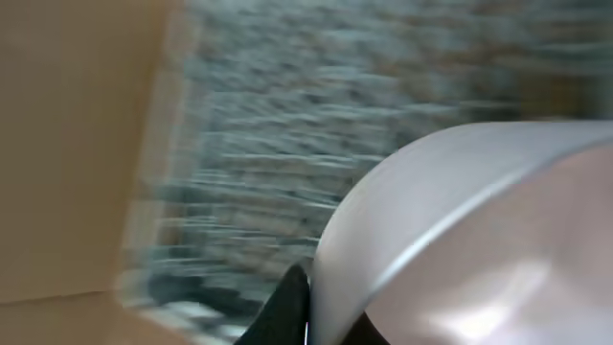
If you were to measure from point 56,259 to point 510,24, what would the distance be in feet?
2.297

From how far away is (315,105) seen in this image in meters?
0.410

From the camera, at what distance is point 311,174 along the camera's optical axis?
15.56 inches

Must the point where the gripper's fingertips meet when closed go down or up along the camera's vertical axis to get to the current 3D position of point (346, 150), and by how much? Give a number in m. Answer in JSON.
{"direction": "up", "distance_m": 0.060}

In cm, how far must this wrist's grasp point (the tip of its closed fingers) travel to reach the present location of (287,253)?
30.2

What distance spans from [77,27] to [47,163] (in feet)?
0.744

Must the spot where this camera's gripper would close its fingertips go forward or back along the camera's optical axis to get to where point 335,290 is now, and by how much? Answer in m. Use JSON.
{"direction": "back", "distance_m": 0.023}

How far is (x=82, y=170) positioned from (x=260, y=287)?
378 millimetres

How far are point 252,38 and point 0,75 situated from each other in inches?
14.09

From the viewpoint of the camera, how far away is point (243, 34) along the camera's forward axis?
1.629 feet

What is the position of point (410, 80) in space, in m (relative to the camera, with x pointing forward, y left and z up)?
(0.343, -0.112, 0.102)

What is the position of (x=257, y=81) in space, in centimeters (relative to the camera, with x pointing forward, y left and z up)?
(47.0, 7.8, 13.7)

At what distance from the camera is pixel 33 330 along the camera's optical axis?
0.486 m

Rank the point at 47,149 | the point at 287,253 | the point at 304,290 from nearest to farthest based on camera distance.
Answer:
the point at 304,290 → the point at 287,253 → the point at 47,149

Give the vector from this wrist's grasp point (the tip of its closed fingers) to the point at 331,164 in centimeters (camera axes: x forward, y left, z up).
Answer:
(28.6, -2.9, 4.4)

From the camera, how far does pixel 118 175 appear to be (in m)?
0.572

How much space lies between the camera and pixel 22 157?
1.510ft

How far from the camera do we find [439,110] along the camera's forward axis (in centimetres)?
32.0

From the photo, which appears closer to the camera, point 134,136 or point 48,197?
point 48,197

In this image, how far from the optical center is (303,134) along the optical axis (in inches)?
16.33

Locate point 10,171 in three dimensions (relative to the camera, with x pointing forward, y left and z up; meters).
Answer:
(0.450, 0.437, 0.003)

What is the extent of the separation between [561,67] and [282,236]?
333 millimetres

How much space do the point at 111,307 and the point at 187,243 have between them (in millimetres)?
251

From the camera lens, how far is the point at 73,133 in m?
0.509

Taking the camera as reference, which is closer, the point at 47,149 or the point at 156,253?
the point at 156,253

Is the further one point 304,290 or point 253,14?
point 253,14

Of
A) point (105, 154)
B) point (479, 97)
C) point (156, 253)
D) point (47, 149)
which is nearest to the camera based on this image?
point (479, 97)
